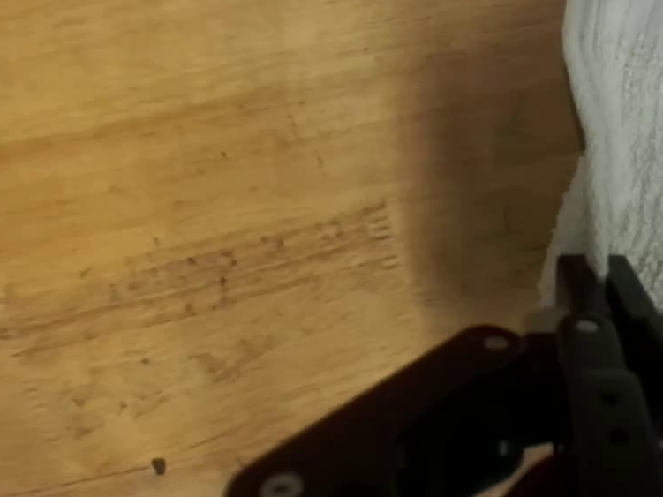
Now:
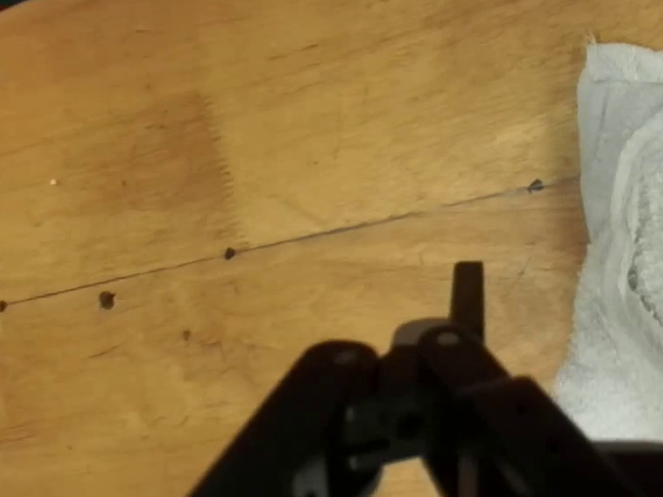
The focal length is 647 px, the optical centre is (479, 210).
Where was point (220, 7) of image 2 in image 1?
out of view
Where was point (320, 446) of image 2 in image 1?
on the gripper
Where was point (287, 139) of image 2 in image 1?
out of view
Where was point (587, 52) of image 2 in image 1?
out of view
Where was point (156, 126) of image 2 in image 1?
out of view
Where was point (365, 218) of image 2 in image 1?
out of view
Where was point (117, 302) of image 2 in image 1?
out of view
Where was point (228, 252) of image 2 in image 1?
out of view
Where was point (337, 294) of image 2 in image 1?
out of view
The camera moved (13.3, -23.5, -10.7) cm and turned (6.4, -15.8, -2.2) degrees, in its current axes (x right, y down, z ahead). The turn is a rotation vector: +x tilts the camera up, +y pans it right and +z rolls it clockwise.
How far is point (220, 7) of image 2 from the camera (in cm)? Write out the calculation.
Same point in image 1: out of view, so can't triangulate
Estimated depth ≈ 28.0 cm
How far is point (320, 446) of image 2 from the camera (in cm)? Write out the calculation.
Same point in image 1: it moves with the camera, so can't triangulate
Estimated depth ≈ 9.2 cm
